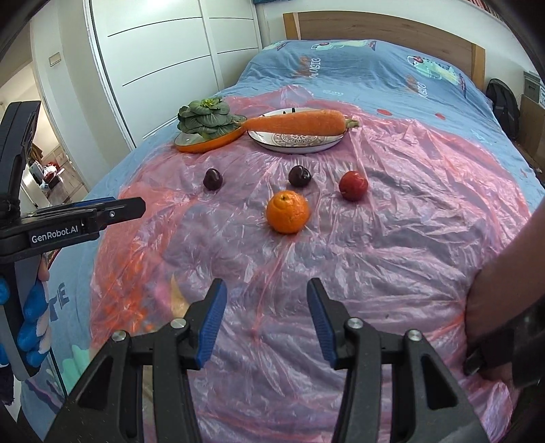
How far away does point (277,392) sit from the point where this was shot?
11.9cm
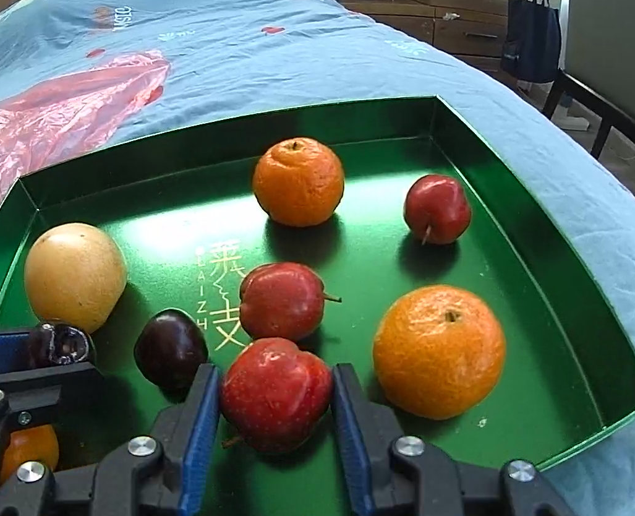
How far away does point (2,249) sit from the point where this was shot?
17.6cm
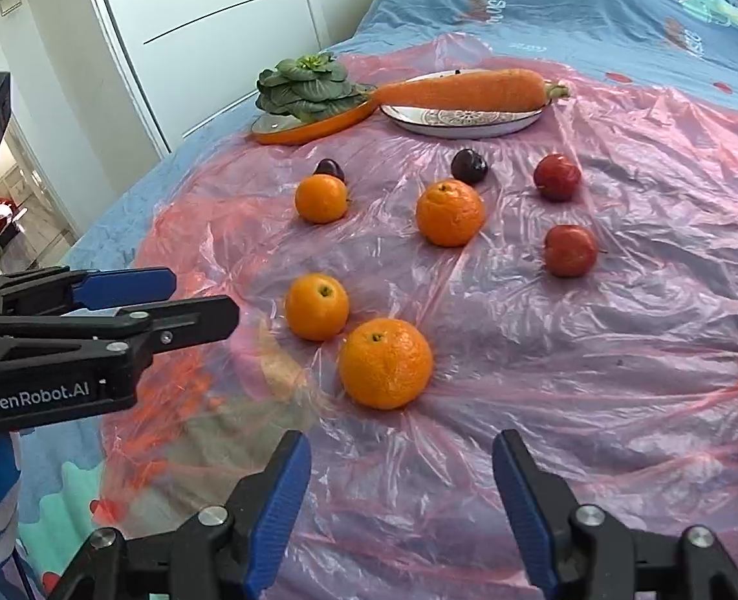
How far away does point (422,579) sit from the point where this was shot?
12.4cm
